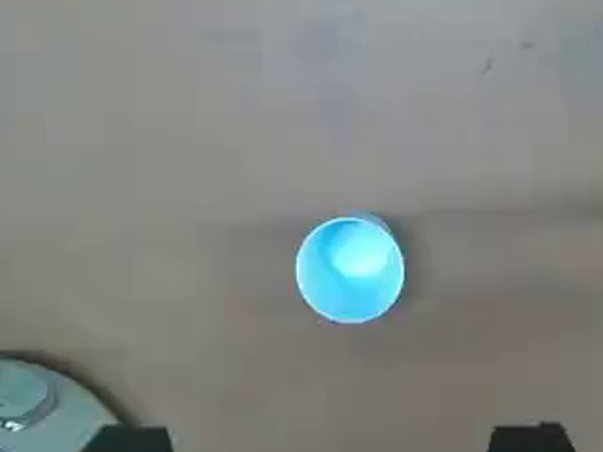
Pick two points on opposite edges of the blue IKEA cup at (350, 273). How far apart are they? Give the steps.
Physical span ≈ 8.6 cm
Edges: (350, 216), (350, 324)
Span in pixels = 324 - 216 = 108 px
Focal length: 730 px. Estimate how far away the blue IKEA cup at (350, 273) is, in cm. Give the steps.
Distance = focal length * physical span / span in pixels = 730 * 8.6 / 108 = 58.1 cm
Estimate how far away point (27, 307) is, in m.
0.622
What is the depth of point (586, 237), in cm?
58.8
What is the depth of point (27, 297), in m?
0.621
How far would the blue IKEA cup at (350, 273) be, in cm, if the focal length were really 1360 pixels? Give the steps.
Distance = focal length * physical span / span in pixels = 1360 * 8.6 / 108 = 108.3 cm
